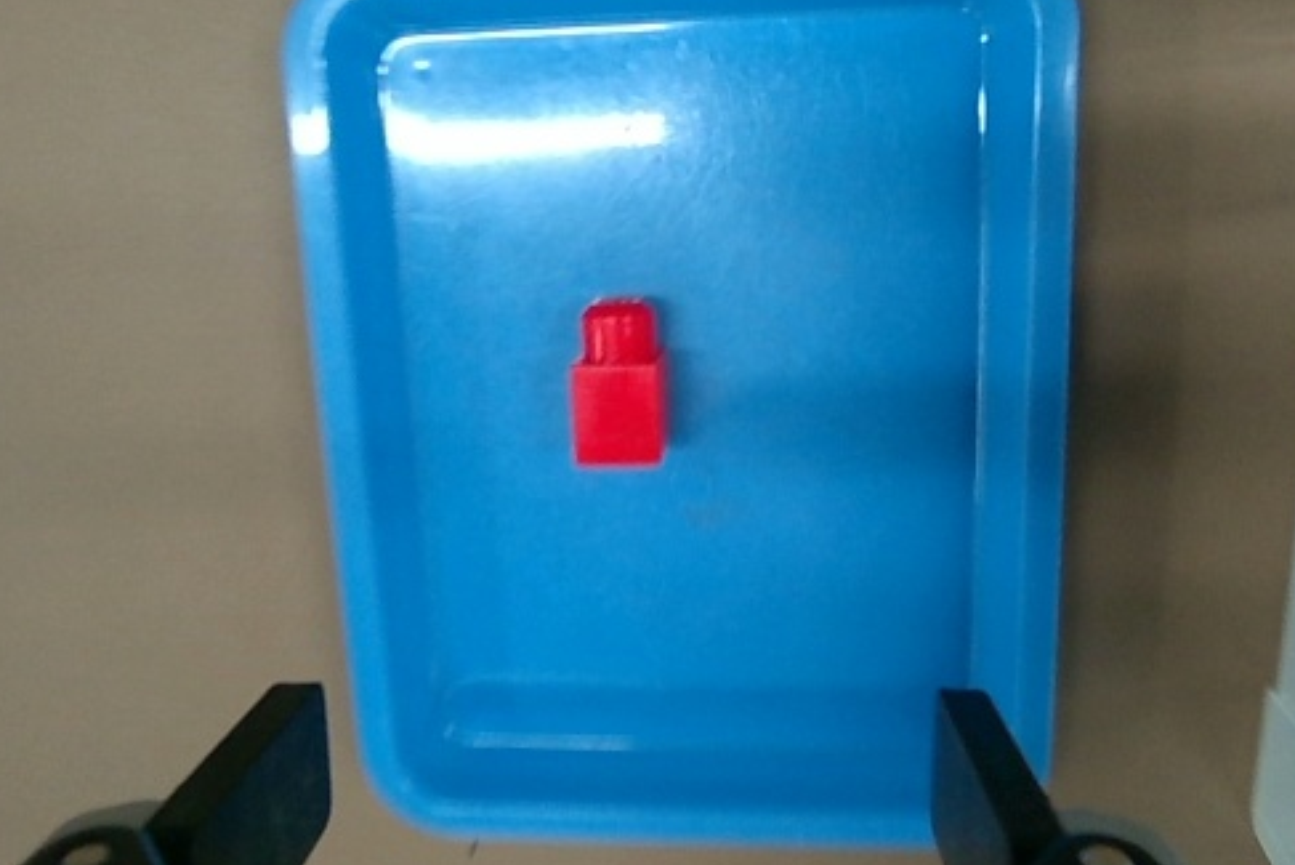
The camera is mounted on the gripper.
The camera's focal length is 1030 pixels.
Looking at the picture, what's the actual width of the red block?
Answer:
1.3 inches or so.
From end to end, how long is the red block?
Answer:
Around 2.3 inches, longest side.
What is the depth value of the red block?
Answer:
Around 14.0 inches.
